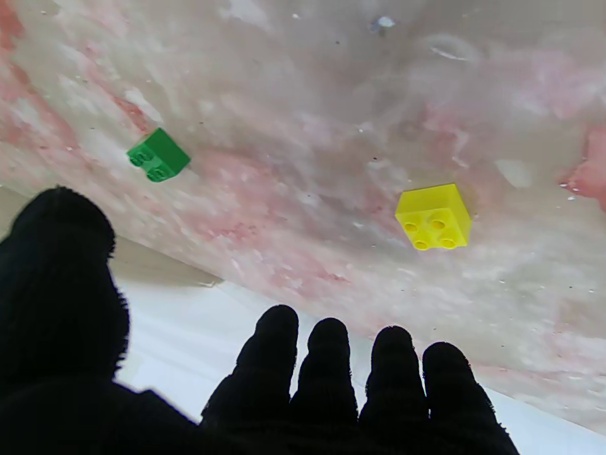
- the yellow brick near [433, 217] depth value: 19.4 cm.
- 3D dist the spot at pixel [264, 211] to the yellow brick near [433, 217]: 15.0 cm.
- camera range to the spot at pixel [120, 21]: 20.1 cm.
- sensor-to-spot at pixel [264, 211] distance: 30.0 cm.
